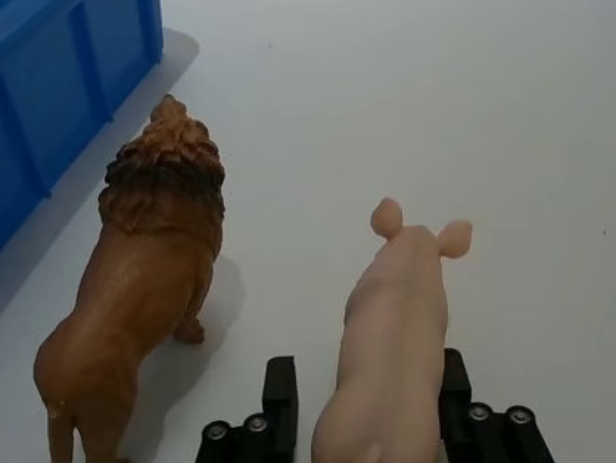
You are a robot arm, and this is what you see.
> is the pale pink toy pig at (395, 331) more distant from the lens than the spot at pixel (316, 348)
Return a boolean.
false
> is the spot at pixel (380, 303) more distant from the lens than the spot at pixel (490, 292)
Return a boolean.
false
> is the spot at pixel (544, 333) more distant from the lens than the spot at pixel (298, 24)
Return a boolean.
false
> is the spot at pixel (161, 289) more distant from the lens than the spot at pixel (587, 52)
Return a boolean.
false
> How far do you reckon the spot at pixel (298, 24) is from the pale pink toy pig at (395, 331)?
226 millimetres
